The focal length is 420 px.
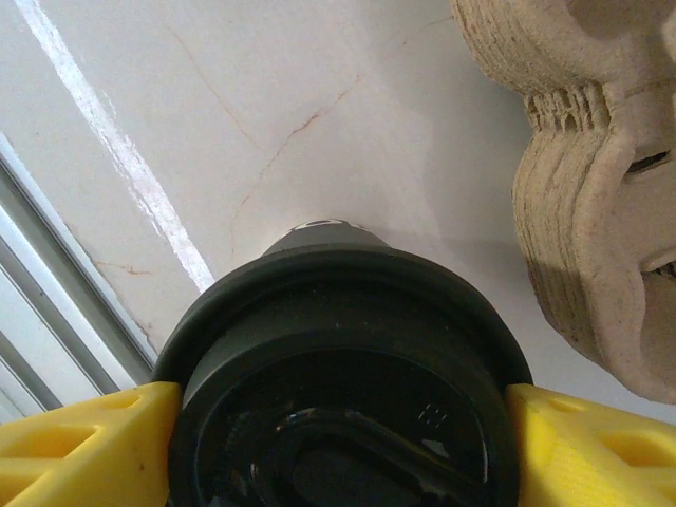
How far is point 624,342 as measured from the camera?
0.415ft

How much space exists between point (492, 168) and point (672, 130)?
8.0 centimetres

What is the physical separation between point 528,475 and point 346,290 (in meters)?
0.05

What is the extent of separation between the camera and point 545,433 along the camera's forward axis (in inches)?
2.90

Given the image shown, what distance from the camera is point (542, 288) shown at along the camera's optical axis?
153 mm

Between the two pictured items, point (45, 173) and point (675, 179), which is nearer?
point (675, 179)

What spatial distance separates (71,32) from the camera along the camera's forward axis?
0.541ft

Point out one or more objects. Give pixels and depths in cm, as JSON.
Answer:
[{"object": "takeout coffee", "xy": [338, 359], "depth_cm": 7.5}, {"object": "pulp carrier", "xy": [602, 211], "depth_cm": 11.3}, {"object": "bench", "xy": [211, 126], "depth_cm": 17.8}]

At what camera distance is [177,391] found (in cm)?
9.1

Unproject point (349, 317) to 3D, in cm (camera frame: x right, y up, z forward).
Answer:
(0.2, -1.1, 7.5)

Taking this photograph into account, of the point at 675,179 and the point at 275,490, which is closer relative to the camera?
the point at 275,490

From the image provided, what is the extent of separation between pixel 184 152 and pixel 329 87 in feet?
0.23

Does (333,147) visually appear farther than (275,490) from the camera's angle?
Yes

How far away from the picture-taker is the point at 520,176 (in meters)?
0.15

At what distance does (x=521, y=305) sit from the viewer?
211mm

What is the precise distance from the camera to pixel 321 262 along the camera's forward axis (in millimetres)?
83

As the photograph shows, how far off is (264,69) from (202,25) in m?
0.03

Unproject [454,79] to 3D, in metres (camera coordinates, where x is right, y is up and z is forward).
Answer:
(0.052, 0.076, 0.180)
